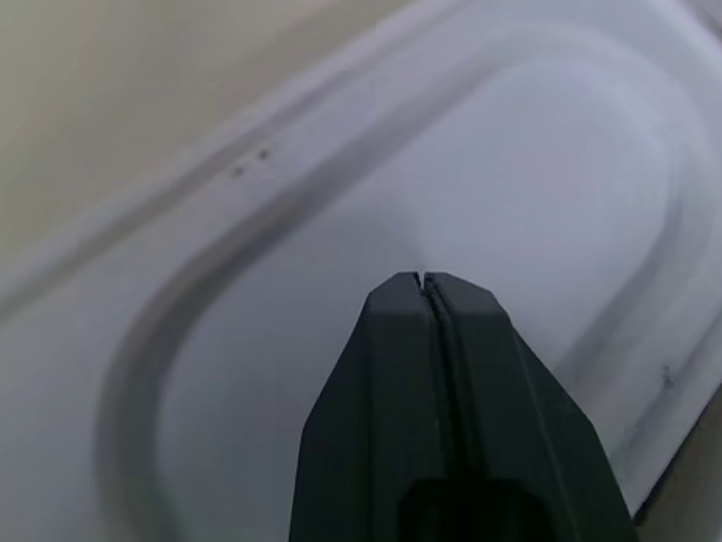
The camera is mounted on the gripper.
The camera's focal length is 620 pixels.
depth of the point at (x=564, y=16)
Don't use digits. twelve centimetres
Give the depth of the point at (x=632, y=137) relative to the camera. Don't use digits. twelve centimetres
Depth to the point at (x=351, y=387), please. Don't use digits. seven centimetres
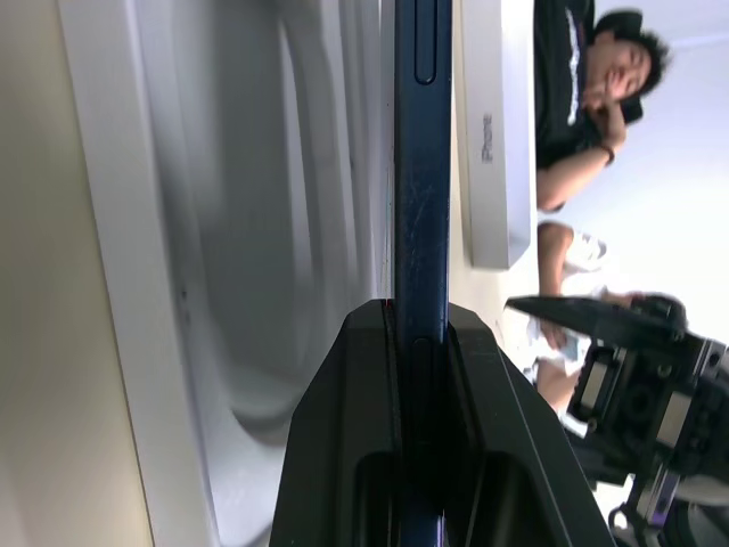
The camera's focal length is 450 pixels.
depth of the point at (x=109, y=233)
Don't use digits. nine centimetres
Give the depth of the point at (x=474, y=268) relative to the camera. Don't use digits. thirty-two centimetres
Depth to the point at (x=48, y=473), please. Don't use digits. eight centimetres
